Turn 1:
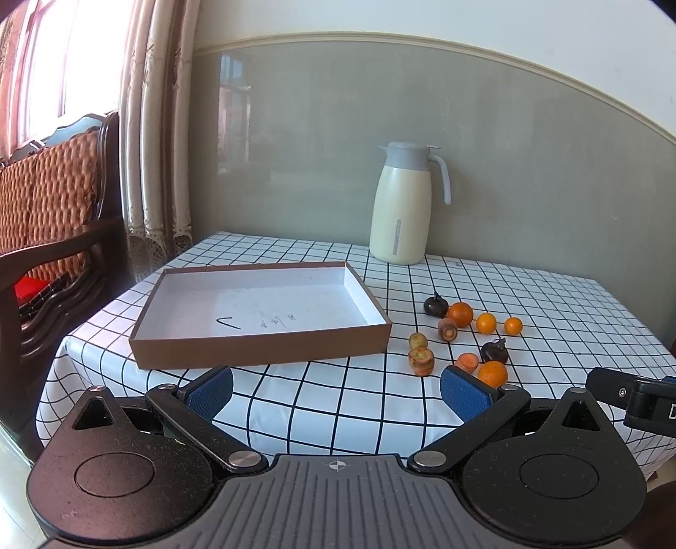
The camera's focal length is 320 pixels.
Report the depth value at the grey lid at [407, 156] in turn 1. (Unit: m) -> roughly 0.614 meters
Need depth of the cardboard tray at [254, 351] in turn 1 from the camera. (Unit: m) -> roughly 0.363 meters
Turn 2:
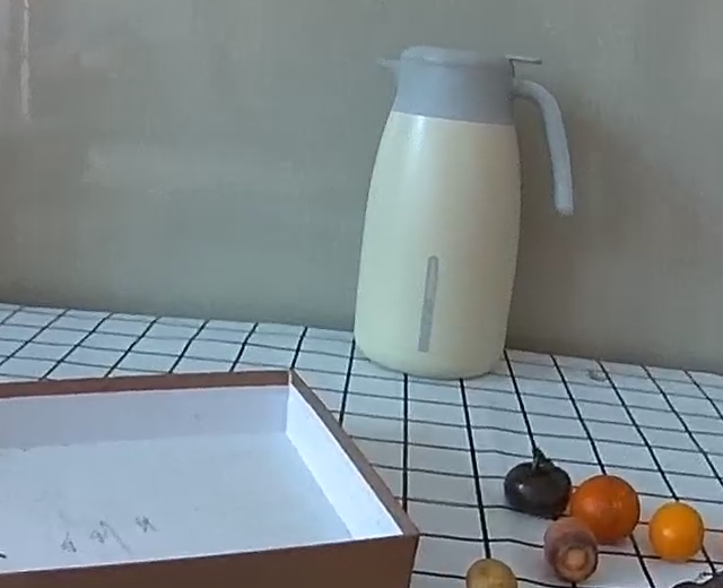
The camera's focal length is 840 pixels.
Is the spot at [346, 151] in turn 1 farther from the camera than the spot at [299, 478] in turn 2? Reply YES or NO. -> YES
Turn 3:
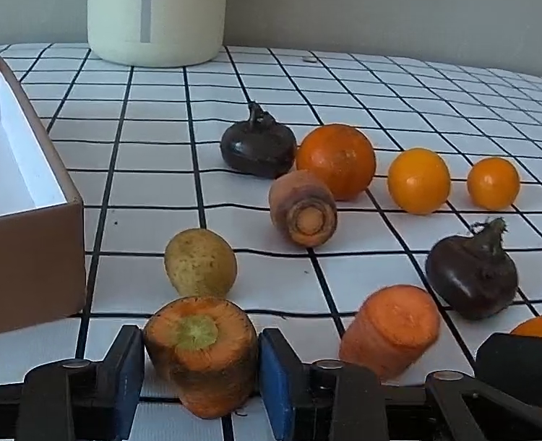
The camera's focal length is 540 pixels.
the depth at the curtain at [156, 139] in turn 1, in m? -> roughly 0.651 meters
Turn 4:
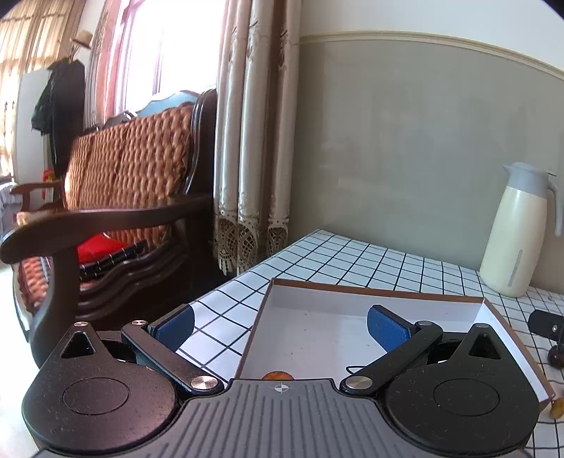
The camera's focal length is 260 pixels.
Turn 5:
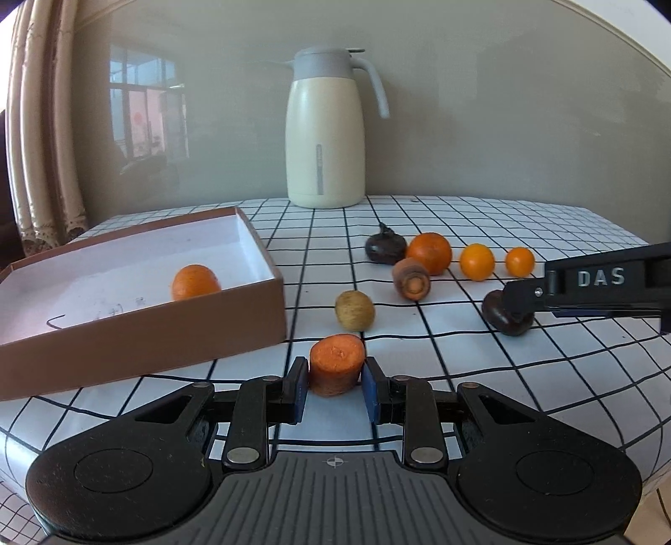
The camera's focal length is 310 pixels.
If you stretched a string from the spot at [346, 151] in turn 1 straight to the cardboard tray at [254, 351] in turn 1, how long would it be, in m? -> roughly 0.569 meters
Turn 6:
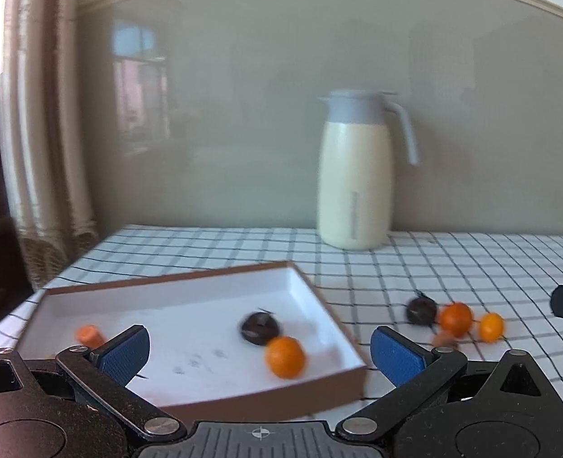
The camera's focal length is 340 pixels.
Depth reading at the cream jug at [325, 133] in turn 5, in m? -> roughly 0.434 meters
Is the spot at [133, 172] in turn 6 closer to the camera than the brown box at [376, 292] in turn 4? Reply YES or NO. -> NO
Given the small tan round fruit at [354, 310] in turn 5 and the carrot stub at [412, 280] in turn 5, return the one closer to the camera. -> the small tan round fruit
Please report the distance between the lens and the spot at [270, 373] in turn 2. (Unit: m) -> roughly 0.559 meters
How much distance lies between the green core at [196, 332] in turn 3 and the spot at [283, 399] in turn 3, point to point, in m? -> roughly 0.043 meters
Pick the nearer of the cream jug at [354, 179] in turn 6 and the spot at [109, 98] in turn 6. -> the cream jug at [354, 179] in turn 6
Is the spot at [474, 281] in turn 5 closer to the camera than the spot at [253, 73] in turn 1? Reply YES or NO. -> YES
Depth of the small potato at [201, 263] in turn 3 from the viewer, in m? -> roughly 0.190 meters
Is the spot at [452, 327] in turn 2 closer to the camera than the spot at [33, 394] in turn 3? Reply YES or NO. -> NO
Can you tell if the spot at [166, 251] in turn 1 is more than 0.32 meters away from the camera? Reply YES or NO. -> YES
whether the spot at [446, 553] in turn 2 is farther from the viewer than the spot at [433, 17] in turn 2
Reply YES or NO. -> NO
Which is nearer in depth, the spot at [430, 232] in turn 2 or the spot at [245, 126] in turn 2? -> the spot at [430, 232] in turn 2
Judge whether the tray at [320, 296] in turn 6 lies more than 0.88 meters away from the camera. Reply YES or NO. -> NO
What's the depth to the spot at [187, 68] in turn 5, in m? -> roughly 0.463 meters
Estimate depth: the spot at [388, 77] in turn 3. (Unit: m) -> roughly 0.527 meters
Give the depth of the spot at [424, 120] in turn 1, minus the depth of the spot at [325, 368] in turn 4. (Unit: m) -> 0.414 meters
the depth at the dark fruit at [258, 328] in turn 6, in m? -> roughly 0.337 meters
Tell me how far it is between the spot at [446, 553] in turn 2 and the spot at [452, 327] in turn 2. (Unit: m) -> roughly 0.270 meters
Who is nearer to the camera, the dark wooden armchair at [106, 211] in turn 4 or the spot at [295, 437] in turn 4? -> the spot at [295, 437] in turn 4
